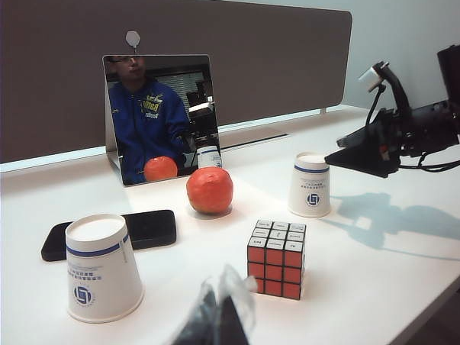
1. If the hand keeps moving straight where it points, how far until the fingertips are level with the cup at 105,291?
0.161m
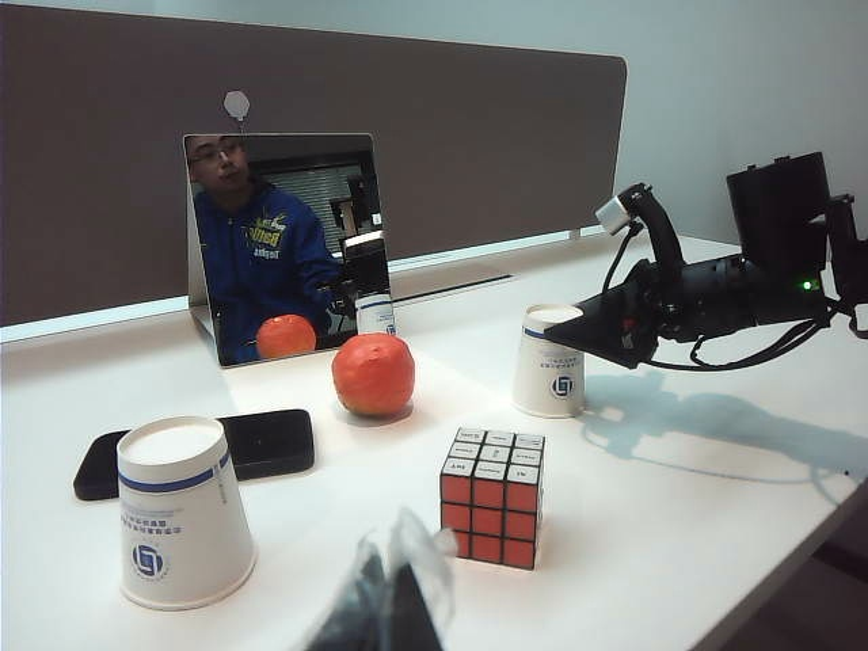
2. If the hand keeps moving straight where it points, how far until the fingertips are level with the cup at 187,549?
0.162m
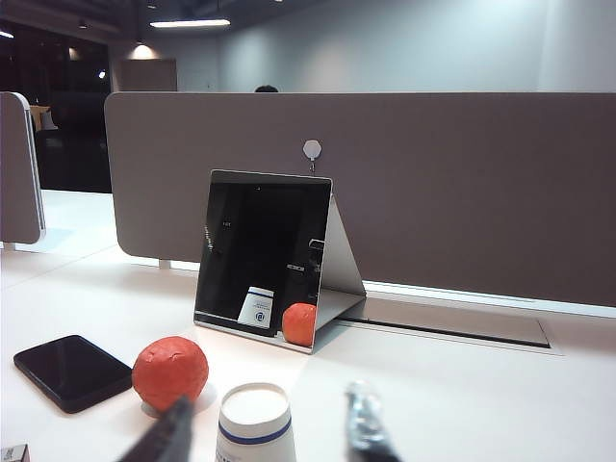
3. If the hand keeps moving straight where it points, how far until the fingertips are level with the cup at 255,432?
0.129m
